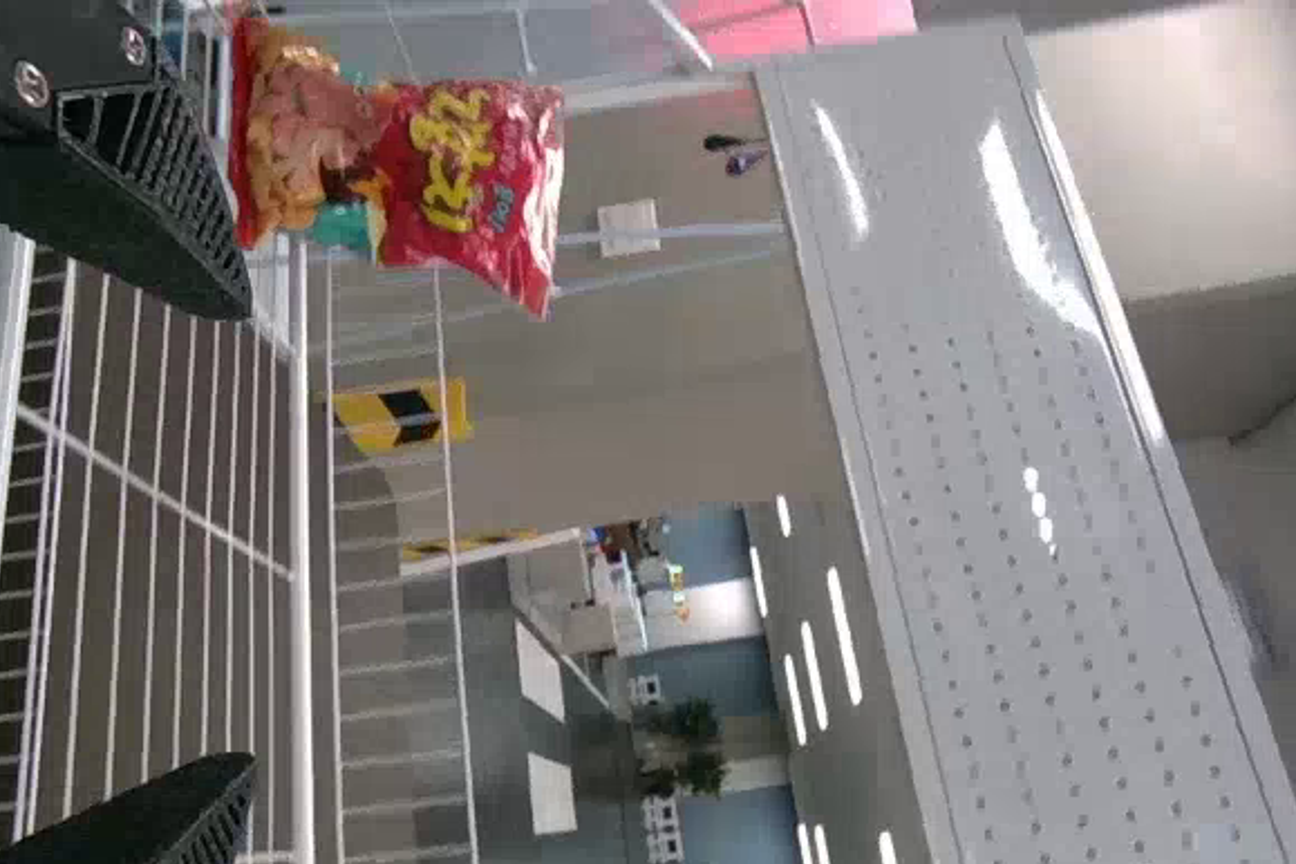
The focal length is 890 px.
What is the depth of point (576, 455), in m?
1.96
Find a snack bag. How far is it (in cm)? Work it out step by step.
Location: (399, 173)
Opposite edges: (233, 128), (555, 205)
Apparent size = √((555 - 233)² + (205 - 128)²) = 331 px
Actual size ≈ 20.2 cm
Distance from the camera = focal length × actual size / apparent size = 890 × 20.2 / 331 = 54.3 cm
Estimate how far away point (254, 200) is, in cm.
52.4
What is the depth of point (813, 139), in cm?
61.0
